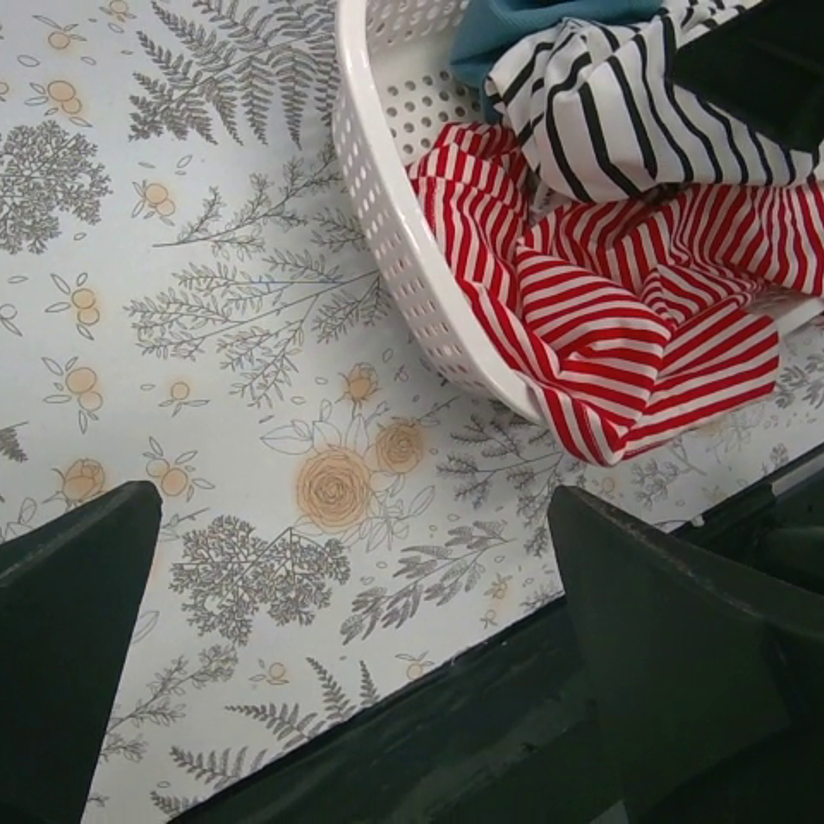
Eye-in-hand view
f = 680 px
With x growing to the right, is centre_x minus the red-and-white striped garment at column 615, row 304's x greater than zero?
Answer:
no
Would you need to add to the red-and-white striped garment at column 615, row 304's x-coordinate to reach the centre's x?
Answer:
no
